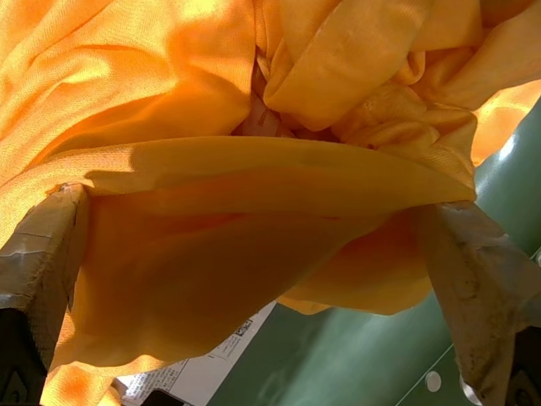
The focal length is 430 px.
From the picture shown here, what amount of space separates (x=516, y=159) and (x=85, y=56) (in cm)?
17.5

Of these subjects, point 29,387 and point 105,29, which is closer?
point 29,387

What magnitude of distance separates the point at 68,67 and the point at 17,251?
0.193ft

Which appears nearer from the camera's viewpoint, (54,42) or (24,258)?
(24,258)

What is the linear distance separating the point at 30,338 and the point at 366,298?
0.108 m

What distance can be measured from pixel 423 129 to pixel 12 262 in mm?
110

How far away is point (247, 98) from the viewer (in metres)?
0.142

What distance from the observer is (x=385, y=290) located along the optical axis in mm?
152

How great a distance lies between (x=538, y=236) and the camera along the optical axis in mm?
199

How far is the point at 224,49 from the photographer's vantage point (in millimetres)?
136

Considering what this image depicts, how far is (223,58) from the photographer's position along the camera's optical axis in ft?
0.447

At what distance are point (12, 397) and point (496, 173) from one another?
19.7 centimetres

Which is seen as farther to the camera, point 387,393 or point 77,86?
point 387,393

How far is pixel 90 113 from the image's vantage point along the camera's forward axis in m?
0.120

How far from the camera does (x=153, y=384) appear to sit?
0.237m

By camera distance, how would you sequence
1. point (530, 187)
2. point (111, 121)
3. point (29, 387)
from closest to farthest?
point (29, 387) → point (111, 121) → point (530, 187)

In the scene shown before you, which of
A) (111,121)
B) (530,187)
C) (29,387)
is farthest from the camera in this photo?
(530,187)

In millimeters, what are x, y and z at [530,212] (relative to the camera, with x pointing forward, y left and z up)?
(199, -109, -5)

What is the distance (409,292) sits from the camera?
154 mm

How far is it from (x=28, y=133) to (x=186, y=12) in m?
0.060

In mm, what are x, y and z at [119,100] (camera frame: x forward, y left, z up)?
(118, 43, 29)

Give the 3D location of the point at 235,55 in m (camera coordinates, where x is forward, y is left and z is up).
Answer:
(0.137, 0.012, 0.047)

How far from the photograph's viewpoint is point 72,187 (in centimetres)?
11.3
